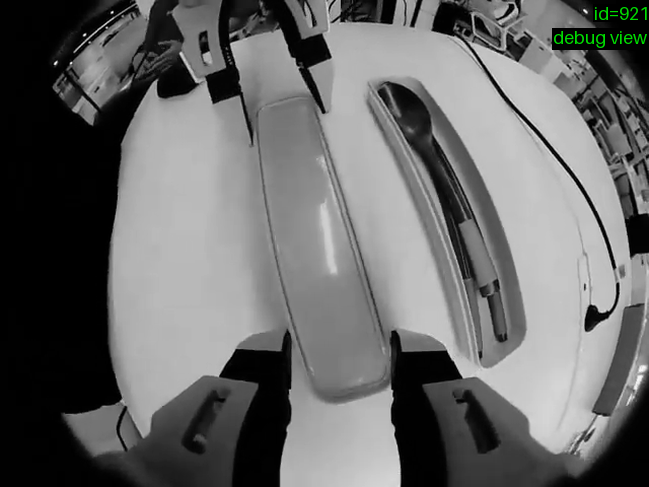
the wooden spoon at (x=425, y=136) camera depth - 14.0 cm
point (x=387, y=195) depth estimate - 14.3 cm
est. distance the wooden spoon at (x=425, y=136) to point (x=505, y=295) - 13.1 cm
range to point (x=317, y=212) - 13.6 cm
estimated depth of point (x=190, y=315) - 12.3 cm
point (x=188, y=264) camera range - 13.2 cm
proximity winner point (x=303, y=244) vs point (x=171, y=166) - Point (x=303, y=244)
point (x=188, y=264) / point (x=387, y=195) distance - 15.4 cm
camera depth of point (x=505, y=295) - 11.1 cm
